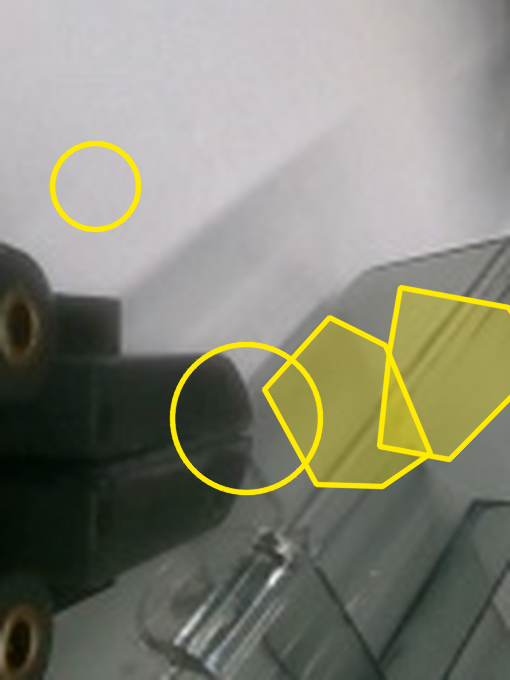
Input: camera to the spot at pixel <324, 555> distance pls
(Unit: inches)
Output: 7.5
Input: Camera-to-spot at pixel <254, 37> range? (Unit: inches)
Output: 7.6
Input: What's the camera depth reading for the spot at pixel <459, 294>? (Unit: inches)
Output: 6.3
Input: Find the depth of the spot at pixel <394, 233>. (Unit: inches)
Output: 8.7
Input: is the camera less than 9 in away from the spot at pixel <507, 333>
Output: yes
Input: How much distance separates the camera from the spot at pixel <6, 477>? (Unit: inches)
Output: 3.0
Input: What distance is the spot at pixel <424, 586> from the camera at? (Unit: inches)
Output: 8.3
